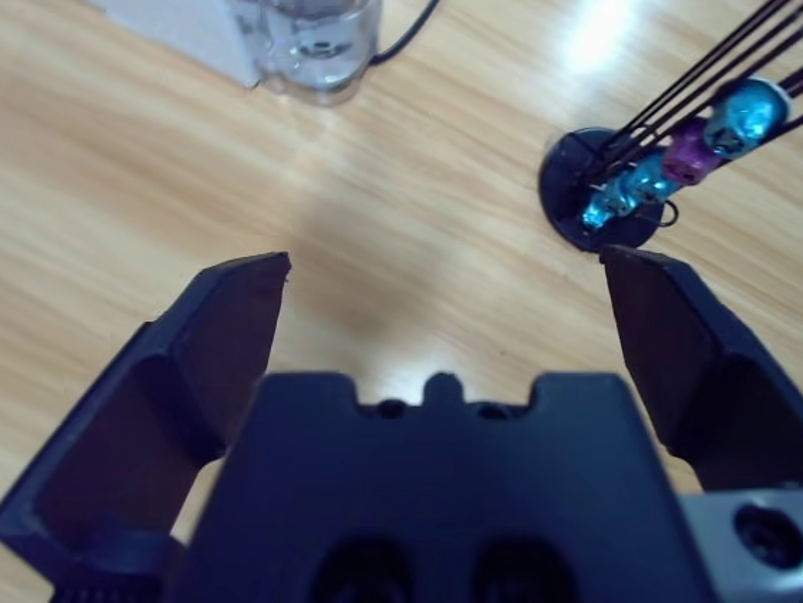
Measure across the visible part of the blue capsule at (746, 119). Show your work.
True size ≈ 2.5 cm
Edge pixels: (727, 97), (763, 138)
Apparent size = √((763 - 727)² + (138 - 97)²) = 55 px
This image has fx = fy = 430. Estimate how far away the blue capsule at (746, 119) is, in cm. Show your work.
Distance = focal length × true size / apparent size = 430 × 2.5 / 55 = 19.5 cm
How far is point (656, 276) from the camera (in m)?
0.099
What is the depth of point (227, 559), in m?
0.043
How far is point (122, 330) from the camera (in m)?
0.284
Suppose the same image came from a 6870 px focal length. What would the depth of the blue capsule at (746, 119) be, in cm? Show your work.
Distance = focal length × true size / apparent size = 6870 × 2.5 / 55 = 312.3 cm
